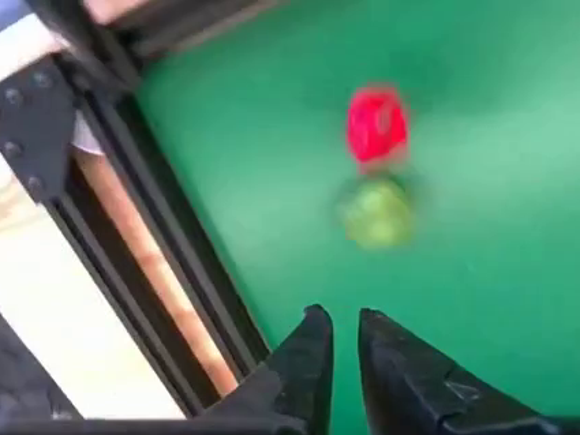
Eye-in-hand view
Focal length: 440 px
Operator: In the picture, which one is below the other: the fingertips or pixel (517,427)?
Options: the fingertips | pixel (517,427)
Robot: pixel (517,427)
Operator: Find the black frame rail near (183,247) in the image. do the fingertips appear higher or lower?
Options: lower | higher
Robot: lower
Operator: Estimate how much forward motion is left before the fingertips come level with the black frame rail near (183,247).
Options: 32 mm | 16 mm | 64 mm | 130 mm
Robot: 130 mm
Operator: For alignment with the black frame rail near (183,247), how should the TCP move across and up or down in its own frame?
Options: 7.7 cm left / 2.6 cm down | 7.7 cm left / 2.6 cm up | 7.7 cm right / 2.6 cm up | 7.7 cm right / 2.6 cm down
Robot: 7.7 cm left / 2.6 cm down
